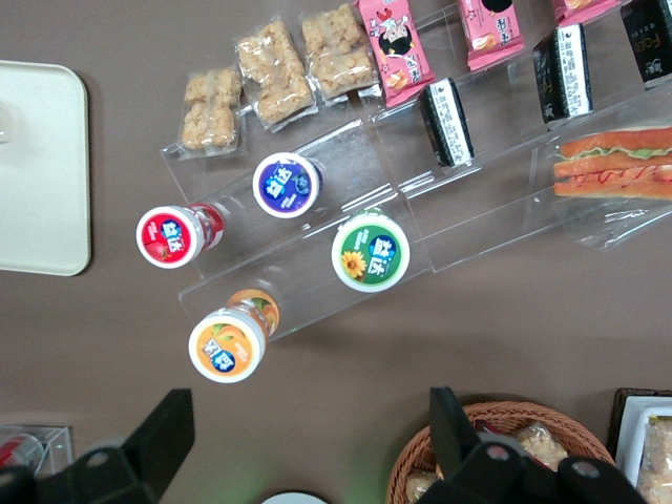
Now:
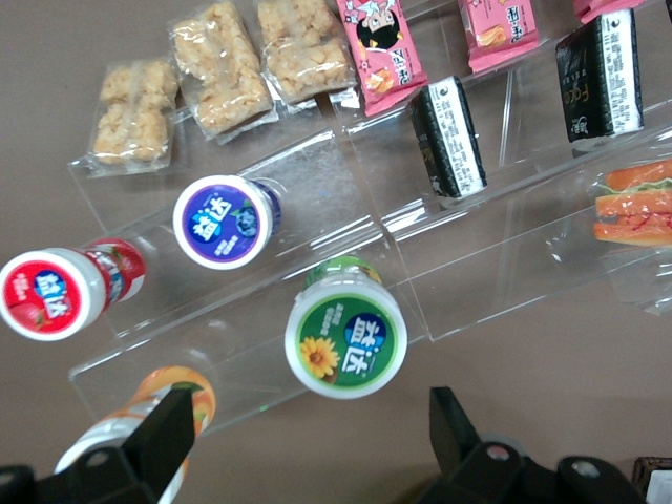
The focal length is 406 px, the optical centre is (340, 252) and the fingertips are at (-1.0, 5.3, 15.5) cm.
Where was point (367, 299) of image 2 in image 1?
[383, 226]
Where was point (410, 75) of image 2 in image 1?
[420, 74]
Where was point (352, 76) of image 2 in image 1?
[375, 76]
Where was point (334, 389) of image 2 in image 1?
[363, 285]
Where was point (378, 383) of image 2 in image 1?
[391, 281]
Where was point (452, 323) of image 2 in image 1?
[449, 259]
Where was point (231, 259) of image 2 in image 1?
[292, 211]
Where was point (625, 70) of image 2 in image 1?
[576, 69]
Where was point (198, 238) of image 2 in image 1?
[270, 196]
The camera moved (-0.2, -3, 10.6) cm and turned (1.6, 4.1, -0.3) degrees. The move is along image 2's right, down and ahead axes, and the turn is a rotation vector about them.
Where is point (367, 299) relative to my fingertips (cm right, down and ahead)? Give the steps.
In image 1: (383, 226)
Lens distortion: small
Without the rotation = (383, 226) rotated by (-1.6, -4.1, 0.3) degrees = (354, 238)
Disparity in y = 238 - 299 = -61 px
Pixels from centre = 238 - 252 = -14 px
Depth = (focal length * move down - pixels from centre * move ahead) / disparity = (406 * (-3) - (-14) * 10.6) / (-61) = (-1218 - (-148.4)) / (-61) = -1069.6 / (-61) = 17.5 cm
Right of the camera = (x - centre x) * depth / focal length = (367 - 340) * 17.5 / 406 = 1.2 cm
Down from the camera = (y - centre y) * depth / focal length = (299 - 252) * 17.5 / 406 = 2.0 cm
From the fingertips = (right, down, depth) - fingertips = (1.2, 2.0, 17.5) - (-1.0, 5.3, 15.5) = (2.2, -3.3, 2.0) cm
Between the fingers? no
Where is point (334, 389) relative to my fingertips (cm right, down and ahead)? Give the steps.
In image 1: (363, 285)
Lens distortion: small
Without the rotation = (363, 285) rotated by (-1.6, -4.1, 0.3) degrees = (334, 296)
Disparity in y = 296 - 389 = -93 px
Pixels from centre = 296 - 252 = 44 px
Depth = (focal length * move down - pixels from centre * move ahead) / disparity = (406 * (-3) - 44 * 10.6) / (-93) = (-1218 - 466.4) / (-93) = -1684.4 / (-93) = 18.1 cm
Right of the camera = (x - centre x) * depth / focal length = (334 - 340) * 18.1 / 406 = -0.3 cm
Down from the camera = (y - centre y) * depth / focal length = (389 - 252) * 18.1 / 406 = 6.1 cm
From the fingertips = (right, down, depth) - fingertips = (-0.3, 6.1, 18.1) - (-1.0, 5.3, 15.5) = (0.7, 0.8, 2.6) cm
Between the fingers? no
